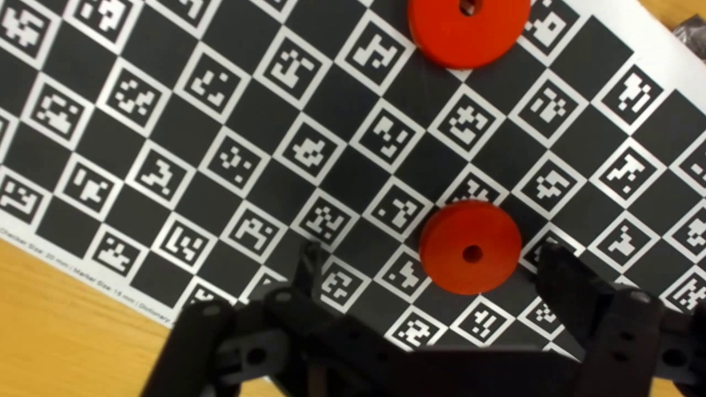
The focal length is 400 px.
**Question:** Depth to the orange disc at (471, 241), please.
A: 6 inches
B: 10 inches
**Answer:** A

**Question:** Is the orange disc at (471, 241) more than 2 inches wide, edge to edge?
A: No
B: Yes
**Answer:** A

